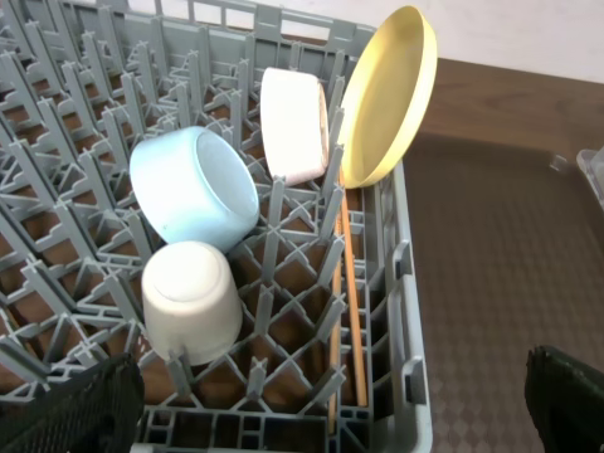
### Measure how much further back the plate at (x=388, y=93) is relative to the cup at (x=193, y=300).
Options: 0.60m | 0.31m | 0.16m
0.16m

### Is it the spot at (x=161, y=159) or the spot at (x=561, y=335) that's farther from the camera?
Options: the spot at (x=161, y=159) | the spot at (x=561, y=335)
the spot at (x=561, y=335)

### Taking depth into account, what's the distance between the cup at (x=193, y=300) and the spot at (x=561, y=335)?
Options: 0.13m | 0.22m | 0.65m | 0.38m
0.38m

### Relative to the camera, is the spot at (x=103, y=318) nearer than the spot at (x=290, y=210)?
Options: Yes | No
Yes

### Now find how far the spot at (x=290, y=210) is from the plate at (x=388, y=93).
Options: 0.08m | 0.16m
0.16m

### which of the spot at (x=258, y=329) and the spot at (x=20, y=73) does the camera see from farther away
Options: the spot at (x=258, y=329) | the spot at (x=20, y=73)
the spot at (x=20, y=73)

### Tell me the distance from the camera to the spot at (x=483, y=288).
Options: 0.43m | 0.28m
0.43m

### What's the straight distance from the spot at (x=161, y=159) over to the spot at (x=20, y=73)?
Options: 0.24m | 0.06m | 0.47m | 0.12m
0.24m

